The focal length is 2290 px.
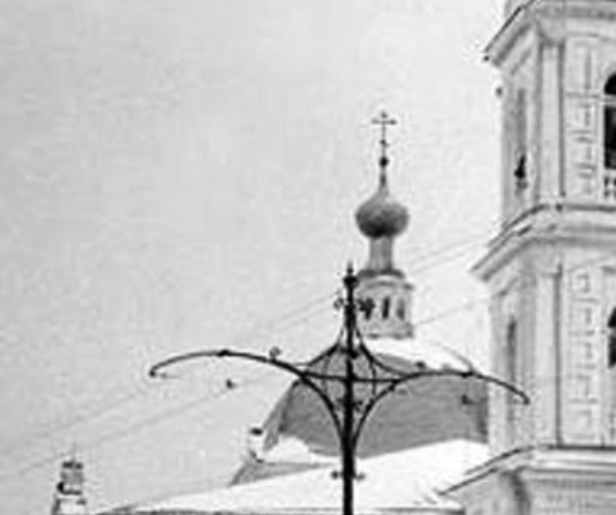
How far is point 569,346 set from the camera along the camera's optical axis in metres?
52.7

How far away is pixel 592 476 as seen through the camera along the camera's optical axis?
5125cm

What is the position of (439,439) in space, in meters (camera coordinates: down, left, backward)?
(5.52, -3.99, -69.47)

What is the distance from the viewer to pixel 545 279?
5311cm

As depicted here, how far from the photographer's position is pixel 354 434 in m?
30.8

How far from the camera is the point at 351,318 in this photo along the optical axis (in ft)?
102

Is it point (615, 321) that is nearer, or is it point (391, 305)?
point (615, 321)

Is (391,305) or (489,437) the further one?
(391,305)

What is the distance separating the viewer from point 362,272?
78.4m

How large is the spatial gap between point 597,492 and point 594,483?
249 millimetres

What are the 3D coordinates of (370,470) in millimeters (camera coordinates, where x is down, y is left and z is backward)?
(5908, -1745, -63611)

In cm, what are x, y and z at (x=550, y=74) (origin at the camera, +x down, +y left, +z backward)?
(-434, -572, -5392)

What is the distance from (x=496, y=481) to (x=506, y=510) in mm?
912

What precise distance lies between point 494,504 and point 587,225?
6.94 m

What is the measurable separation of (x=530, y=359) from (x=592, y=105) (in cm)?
621

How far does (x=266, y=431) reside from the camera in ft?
243

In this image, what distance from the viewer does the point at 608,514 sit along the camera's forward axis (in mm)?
51500

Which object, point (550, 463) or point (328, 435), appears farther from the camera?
point (328, 435)

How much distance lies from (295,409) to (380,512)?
14.5m

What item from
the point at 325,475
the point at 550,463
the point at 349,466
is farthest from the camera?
the point at 325,475

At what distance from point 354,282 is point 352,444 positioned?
2.61 metres

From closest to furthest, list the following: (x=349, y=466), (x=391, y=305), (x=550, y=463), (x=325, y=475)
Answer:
(x=349, y=466) → (x=550, y=463) → (x=325, y=475) → (x=391, y=305)

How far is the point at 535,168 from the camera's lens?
5383cm
